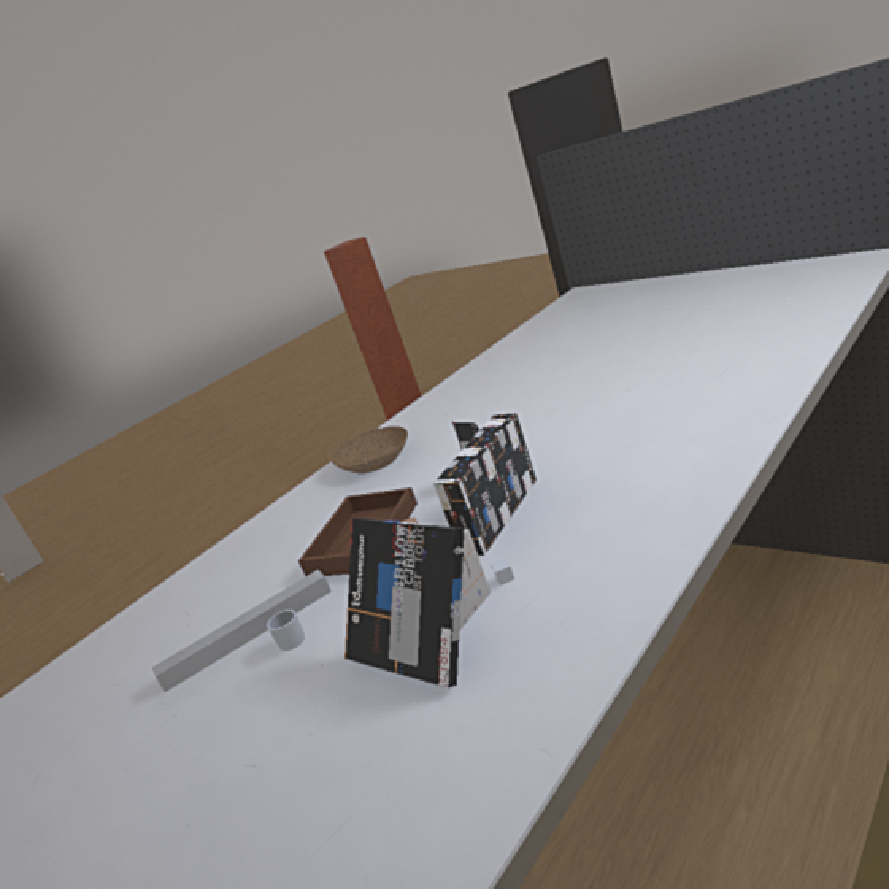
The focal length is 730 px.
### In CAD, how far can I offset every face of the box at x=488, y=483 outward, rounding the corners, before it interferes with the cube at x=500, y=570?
48 millimetres

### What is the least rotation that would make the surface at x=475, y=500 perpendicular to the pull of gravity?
89°

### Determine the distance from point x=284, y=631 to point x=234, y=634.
79 millimetres

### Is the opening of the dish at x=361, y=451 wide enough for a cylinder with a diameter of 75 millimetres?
yes

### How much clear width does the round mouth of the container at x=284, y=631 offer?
29 millimetres

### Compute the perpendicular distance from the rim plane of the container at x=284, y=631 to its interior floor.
23 millimetres

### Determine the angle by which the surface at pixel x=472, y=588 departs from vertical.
0°

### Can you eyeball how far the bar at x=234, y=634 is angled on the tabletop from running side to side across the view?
32°

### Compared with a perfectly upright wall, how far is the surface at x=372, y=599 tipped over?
33°

